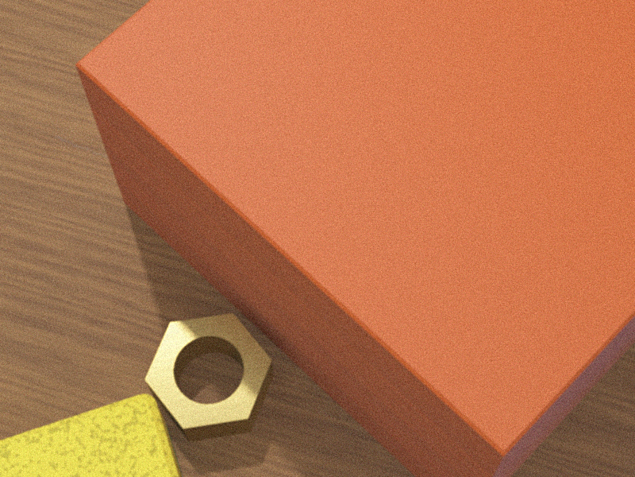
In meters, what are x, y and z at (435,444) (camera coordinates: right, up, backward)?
(0.030, -0.053, -0.347)

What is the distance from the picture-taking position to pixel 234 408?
0.386m

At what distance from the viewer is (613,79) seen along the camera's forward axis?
341 millimetres

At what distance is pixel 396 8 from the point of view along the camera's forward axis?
0.349 metres

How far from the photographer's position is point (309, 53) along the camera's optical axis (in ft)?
1.129

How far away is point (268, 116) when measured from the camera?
0.338 meters

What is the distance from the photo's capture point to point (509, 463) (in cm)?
34.6

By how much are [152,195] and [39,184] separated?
0.060m

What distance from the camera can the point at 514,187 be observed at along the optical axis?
12.99 inches

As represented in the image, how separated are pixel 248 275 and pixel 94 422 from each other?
0.191 feet

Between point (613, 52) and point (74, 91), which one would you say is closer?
point (613, 52)

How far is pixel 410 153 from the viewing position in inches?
13.13

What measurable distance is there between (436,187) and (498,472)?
73 millimetres

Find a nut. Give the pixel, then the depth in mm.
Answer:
(198,343), 399 mm

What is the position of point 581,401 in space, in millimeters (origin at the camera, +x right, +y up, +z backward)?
(79, -49, -403)

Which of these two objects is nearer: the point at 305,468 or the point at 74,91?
the point at 305,468

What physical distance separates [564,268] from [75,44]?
0.202 meters

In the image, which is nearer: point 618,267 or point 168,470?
point 618,267
